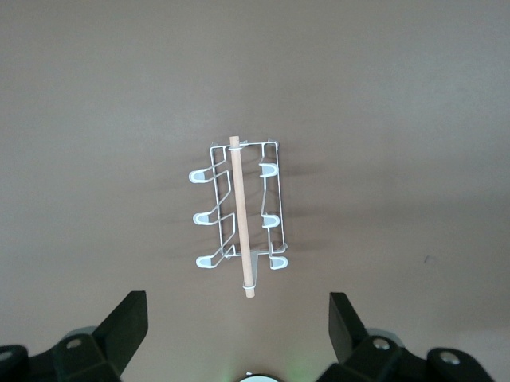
**Question:** If the hand keeps moving straight where it points, how far until the fingertips are level with the dowel?
A) 13.4 centimetres
B) 6.3 centimetres
C) 28.6 centimetres
D) 60.8 centimetres
**Answer:** C

**Question:** For the dowel, give the up-or-down offset from the gripper's boresight in the wrist image.
A) up: 11.5 centimetres
B) down: 11.5 centimetres
**Answer:** A

**Question:** The dowel, relative to the gripper: left side or right side?
A) right
B) left
**Answer:** B

